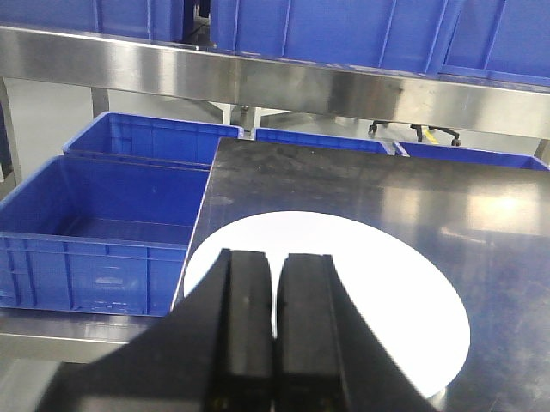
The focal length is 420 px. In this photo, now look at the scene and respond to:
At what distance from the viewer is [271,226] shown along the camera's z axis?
34.9cm

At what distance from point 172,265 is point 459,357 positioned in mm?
584

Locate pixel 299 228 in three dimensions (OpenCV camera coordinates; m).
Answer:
(0.029, 0.036, 0.355)

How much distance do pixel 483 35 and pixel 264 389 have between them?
2.265ft

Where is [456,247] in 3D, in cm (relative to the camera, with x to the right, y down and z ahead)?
(17.1, 5.5, 38.2)

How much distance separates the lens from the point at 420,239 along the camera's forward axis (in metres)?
0.388

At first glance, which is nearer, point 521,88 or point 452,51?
point 521,88

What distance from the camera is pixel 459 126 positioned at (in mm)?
563

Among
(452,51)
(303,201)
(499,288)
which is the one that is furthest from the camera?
(452,51)

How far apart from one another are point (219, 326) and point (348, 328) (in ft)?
0.082

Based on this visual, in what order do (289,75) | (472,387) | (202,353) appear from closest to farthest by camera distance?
(202,353), (472,387), (289,75)

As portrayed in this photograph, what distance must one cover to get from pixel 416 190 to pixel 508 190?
0.122 metres

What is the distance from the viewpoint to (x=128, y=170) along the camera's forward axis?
1.037 meters

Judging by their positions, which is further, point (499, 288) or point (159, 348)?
point (499, 288)

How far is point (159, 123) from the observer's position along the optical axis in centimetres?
112.7

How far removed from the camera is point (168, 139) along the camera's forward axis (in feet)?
3.728

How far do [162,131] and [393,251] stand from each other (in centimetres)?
89.1

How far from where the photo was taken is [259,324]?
90mm

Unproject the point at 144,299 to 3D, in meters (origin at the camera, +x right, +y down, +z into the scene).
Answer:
(-0.225, 0.212, 0.797)

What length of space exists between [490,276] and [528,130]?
1.038 feet

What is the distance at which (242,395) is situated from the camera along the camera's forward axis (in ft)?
0.256

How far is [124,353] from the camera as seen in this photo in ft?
0.226

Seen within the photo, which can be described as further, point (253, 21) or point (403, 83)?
point (253, 21)
